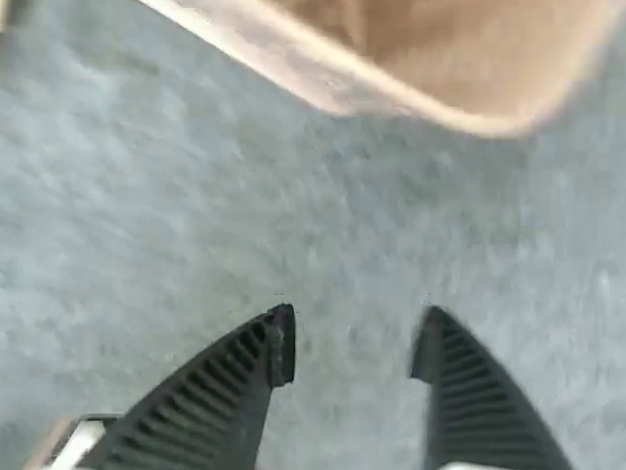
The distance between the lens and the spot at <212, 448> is 86 millimetres.
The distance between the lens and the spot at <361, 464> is 269 millimetres.
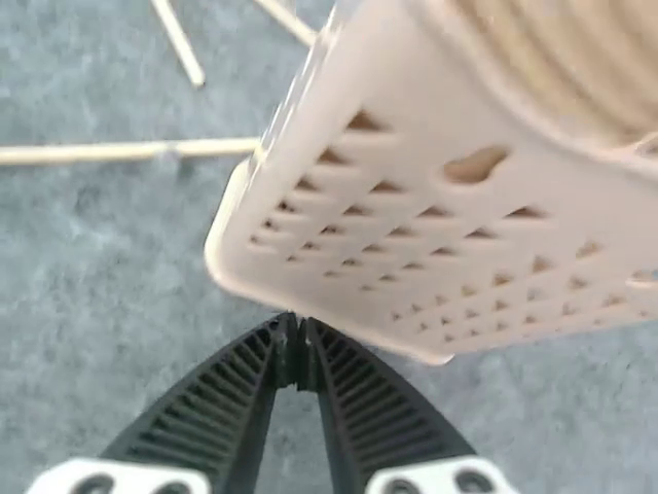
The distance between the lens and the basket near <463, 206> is 122 millimetres.
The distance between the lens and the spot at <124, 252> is 194 millimetres.
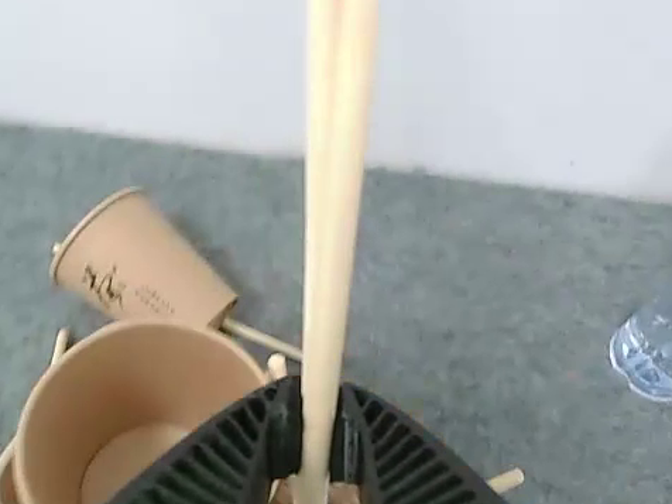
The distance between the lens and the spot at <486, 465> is 383 millimetres.
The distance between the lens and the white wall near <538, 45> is 492 millimetres.
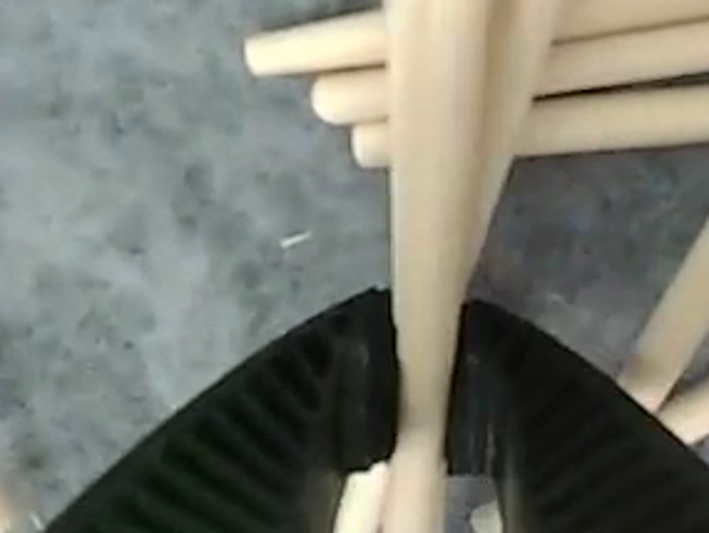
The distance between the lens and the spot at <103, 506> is 99 millimetres.
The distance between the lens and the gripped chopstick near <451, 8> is 102 millimetres.
